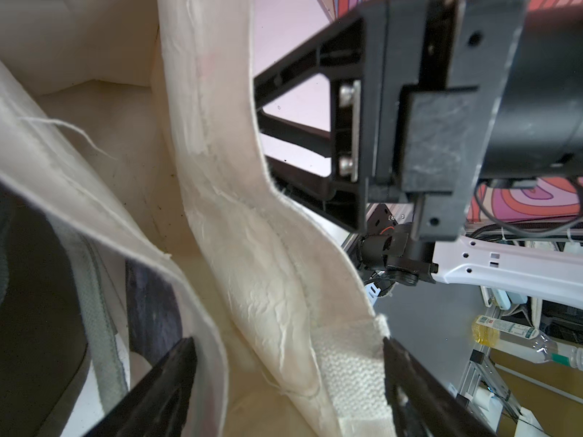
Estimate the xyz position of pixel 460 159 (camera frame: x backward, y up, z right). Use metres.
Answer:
(-0.070, 0.016, 0.048)

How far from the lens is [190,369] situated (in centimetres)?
9.1

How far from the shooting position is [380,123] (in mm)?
75

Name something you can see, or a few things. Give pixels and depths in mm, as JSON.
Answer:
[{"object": "webbing handle", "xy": [348, 359], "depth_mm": 98}]

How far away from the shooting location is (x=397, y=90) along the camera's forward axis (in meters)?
0.069

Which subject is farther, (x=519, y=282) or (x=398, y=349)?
(x=519, y=282)

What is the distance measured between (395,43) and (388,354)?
9.3 centimetres

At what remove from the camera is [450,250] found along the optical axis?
33.8 cm

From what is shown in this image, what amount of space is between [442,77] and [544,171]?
6.5 centimetres

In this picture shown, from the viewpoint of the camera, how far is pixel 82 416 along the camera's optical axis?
0.275 meters

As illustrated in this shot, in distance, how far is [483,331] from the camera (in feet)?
2.150

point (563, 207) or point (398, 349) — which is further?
point (563, 207)

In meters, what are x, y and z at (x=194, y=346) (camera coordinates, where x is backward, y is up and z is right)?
(-0.090, -0.044, -0.036)

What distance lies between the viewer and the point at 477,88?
62 millimetres

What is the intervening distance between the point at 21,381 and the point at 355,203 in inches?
9.44

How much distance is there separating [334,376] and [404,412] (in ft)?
0.086

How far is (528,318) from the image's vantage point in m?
0.714
